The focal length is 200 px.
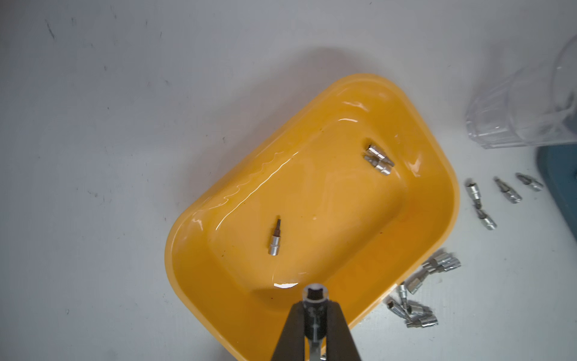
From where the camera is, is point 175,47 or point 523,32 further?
point 523,32

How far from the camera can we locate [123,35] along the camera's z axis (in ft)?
0.709

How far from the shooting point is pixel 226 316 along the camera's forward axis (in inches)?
7.50

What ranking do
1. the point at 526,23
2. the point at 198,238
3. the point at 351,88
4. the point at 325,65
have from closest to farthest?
the point at 351,88, the point at 198,238, the point at 325,65, the point at 526,23

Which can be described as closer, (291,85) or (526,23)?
(291,85)

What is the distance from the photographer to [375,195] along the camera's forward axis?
0.247m

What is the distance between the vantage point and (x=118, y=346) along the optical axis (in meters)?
0.231

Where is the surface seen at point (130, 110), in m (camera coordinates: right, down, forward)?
(-0.182, -0.077, 0.219)

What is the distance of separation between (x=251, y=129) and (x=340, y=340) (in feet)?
0.682

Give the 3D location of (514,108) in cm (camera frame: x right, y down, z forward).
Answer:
(21.3, -7.2, 19.8)

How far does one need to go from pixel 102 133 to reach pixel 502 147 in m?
0.460

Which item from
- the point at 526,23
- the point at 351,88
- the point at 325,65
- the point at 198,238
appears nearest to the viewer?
the point at 351,88

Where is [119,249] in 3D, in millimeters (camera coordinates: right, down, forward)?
(-198, 65, 224)

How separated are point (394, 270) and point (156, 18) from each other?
1.144 feet

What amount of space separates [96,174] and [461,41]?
1.490ft

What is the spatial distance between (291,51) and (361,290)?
0.831ft

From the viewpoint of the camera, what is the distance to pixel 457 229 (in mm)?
265

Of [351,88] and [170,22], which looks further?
[170,22]

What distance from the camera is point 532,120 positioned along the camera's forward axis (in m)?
0.188

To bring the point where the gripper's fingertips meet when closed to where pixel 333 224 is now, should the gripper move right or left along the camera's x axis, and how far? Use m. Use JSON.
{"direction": "right", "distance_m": 0.043}

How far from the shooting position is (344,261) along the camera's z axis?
0.242 metres

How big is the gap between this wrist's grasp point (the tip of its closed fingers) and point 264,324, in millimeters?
154

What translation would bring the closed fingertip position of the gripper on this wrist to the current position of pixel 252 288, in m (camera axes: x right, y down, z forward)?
(-0.052, 0.059, 0.136)

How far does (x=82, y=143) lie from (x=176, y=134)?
98 millimetres

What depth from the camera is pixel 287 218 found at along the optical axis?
0.771 feet

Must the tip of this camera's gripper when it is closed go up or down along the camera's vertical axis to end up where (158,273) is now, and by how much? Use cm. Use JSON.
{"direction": "down", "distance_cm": 4.1}

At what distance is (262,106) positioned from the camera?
0.231m
